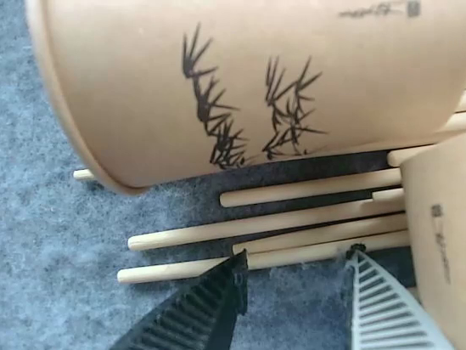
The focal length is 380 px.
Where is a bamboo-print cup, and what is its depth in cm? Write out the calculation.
Pixel: (167, 89)
Opposite edges: (50, 96), (459, 96)
Span in pixels = 459 - 50 = 409 px
Actual span ~ 9.5 cm
Distance = focal length * actual span / span in pixels = 380 * 9.5 / 409 = 8.8 cm
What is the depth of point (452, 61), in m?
0.088
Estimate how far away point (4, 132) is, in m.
0.167
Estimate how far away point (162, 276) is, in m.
0.142
